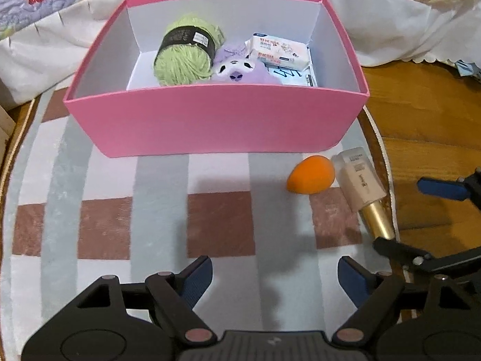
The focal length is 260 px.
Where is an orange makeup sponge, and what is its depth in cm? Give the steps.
Position in the image: (313, 174)
Edge pixels: (289, 174), (334, 174)
Size in the image = 334 − 289 = 45 px
Physical size ≈ 4.7 cm
Distance = focal length × physical size ÷ size in the image = 260 × 4.7 ÷ 45 = 27.2 cm
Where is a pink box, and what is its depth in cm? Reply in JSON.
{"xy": [115, 96], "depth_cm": 17.3}
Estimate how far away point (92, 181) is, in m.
0.252
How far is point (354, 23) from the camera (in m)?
0.311
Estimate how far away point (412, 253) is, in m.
0.166
